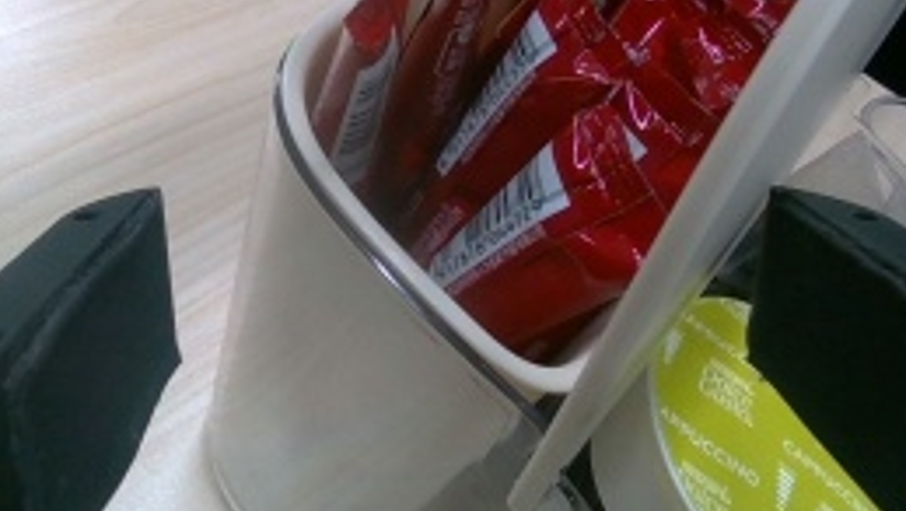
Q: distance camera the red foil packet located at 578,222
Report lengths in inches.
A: 4.3 in.
